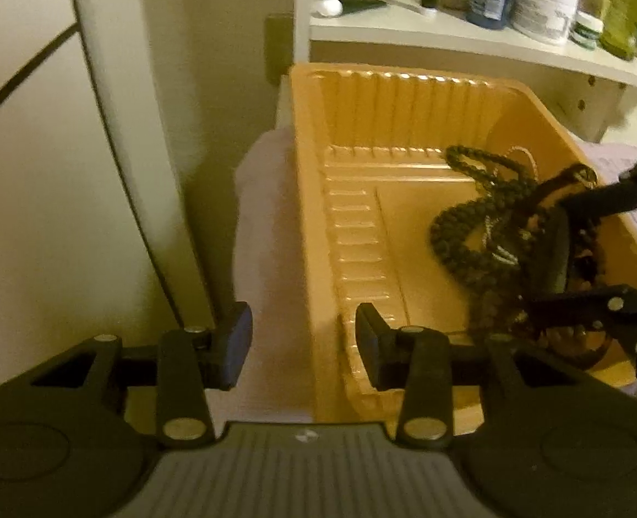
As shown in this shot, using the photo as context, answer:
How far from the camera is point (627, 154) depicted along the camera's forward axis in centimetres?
35.6

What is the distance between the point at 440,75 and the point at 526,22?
0.393ft

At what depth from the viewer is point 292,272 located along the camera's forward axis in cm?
24.9

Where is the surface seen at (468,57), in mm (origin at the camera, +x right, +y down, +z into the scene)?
(156, -201, 361)

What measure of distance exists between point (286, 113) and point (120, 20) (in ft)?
0.60

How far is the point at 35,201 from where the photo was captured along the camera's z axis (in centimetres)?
26.3

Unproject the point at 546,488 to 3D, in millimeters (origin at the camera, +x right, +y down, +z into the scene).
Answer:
(32, 33, 44)

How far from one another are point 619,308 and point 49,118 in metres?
0.39

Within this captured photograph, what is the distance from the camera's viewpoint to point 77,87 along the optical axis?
30.3 centimetres

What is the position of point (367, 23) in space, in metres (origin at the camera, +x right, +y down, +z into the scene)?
(0.040, -0.183, 0.282)

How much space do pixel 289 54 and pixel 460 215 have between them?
246 millimetres

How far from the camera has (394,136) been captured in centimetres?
31.5

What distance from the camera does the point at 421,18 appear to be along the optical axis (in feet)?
0.98

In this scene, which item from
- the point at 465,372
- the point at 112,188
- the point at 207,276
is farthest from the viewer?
the point at 207,276

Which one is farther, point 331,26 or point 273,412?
point 331,26

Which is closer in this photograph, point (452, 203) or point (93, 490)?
point (93, 490)

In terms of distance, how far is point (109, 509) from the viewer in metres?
0.04

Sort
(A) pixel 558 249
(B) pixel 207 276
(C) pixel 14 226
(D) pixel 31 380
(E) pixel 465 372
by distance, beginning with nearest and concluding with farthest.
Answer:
(D) pixel 31 380 < (E) pixel 465 372 < (A) pixel 558 249 < (C) pixel 14 226 < (B) pixel 207 276

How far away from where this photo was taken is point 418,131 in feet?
1.03

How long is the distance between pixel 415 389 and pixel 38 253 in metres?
0.31

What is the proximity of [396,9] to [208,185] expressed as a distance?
1.076ft

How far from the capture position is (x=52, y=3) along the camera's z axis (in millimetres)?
233

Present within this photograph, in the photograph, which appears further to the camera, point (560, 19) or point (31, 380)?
point (560, 19)
